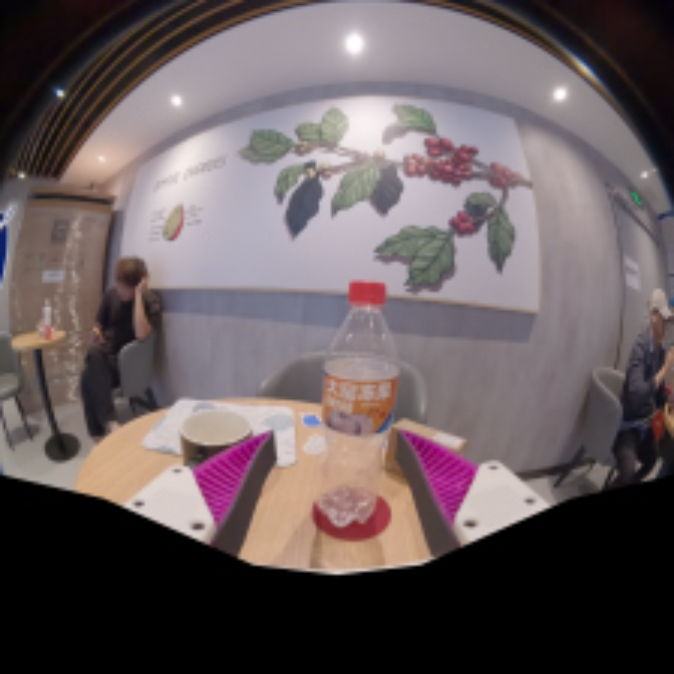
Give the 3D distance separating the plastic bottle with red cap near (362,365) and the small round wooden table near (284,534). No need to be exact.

about 8 inches

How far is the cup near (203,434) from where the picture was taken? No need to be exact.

about 9 inches

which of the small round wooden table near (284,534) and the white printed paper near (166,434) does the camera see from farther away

the white printed paper

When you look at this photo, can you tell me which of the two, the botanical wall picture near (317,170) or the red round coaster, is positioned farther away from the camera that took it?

the botanical wall picture

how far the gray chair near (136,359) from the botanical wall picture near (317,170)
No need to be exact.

about 63 inches

